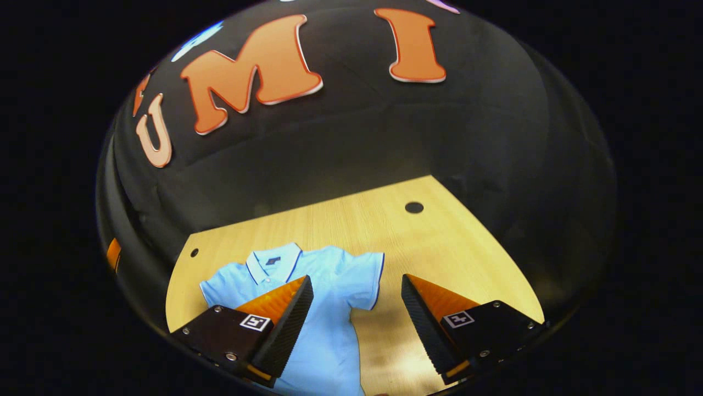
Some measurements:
What depth does the camera see the spot at pixel (302, 236) at in inches? Format: JSON
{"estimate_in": 18.5}
For this photo, is the spot at pixel (409, 113) or the spot at pixel (390, 191) closer to the camera? Format: JSON
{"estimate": "spot at pixel (409, 113)"}
dist the spot at pixel (409, 113) to the spot at pixel (230, 282) in inches? Format: JSON
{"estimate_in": 27.5}
depth check: the spot at pixel (402, 331) vs the spot at pixel (222, 138), which is farther
Format: JSON
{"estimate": "spot at pixel (222, 138)"}
Range to the spot at pixel (230, 282) in inches? Format: JSON
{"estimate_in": 13.4}
